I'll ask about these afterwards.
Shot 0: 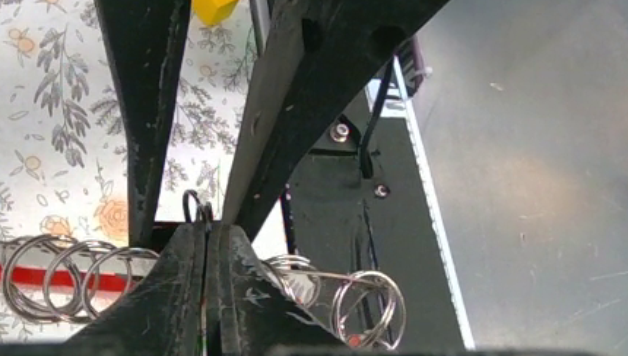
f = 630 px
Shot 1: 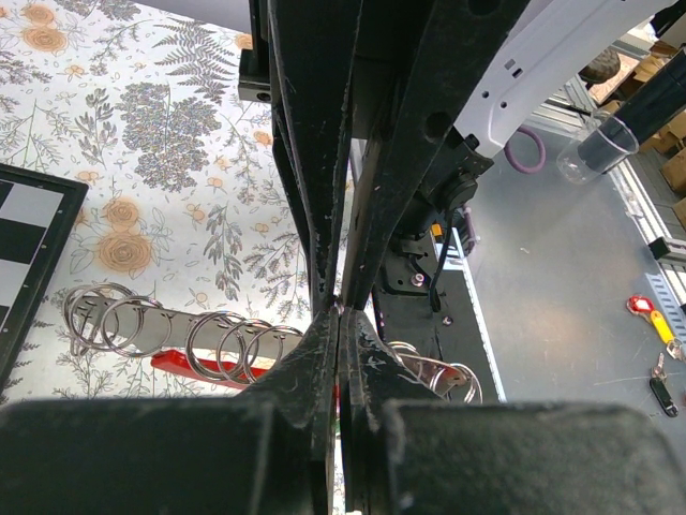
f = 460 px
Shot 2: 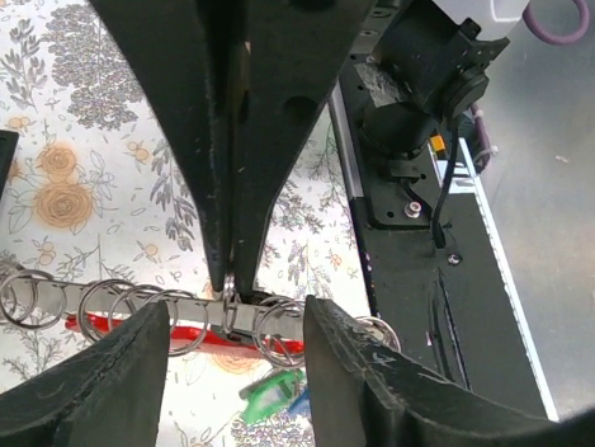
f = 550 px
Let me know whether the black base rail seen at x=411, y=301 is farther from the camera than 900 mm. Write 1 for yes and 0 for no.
0
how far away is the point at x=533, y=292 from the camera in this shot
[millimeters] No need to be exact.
479 mm
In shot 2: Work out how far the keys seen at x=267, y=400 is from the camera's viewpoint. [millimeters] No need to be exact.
375 mm
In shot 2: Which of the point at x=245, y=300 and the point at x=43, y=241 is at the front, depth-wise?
the point at x=245, y=300
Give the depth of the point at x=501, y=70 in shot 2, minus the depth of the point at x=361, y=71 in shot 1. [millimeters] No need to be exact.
485 mm
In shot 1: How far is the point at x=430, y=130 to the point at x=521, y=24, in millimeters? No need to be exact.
322 mm
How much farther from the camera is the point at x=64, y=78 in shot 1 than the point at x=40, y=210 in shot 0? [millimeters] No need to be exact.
118 mm
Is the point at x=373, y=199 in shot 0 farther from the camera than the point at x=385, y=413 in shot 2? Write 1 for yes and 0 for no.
1
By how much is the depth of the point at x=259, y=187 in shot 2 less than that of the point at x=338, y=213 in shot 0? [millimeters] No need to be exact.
323 mm
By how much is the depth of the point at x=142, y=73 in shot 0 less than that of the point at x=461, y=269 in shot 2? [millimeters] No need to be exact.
349 mm
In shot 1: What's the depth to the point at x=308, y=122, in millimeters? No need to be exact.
118 mm
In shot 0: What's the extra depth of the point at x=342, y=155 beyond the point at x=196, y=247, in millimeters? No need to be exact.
359 mm
